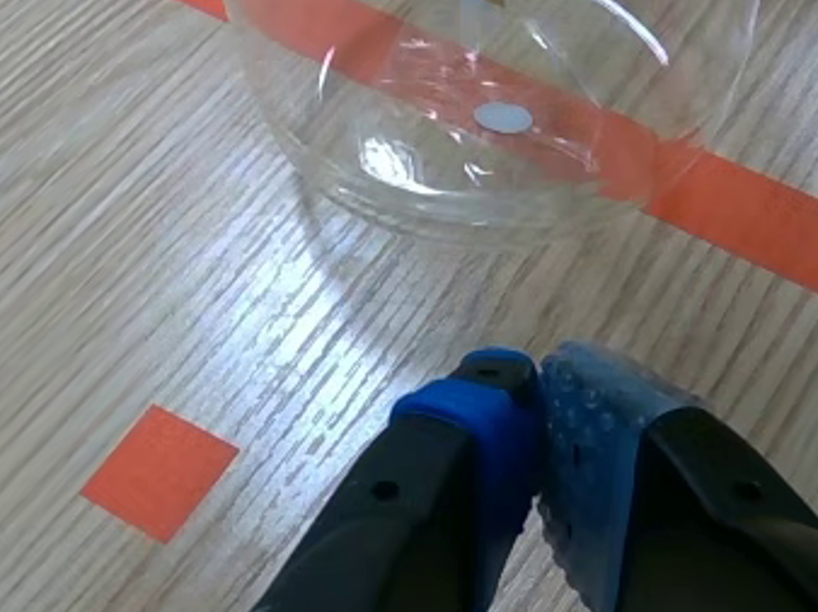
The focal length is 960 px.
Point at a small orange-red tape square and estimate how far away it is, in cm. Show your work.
Pixel: (168, 463)
Edge pixels: (124, 518), (195, 426)
Size in pixels = √((195 − 124)² + (518 − 426)²) = 116 px
Real size ≈ 1.9 cm
Depth = focal length × real size / size in pixels = 960 × 1.9 / 116 = 15.7 cm
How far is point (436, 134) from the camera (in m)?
0.197
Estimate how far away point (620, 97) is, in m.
0.198
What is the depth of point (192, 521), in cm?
15.9
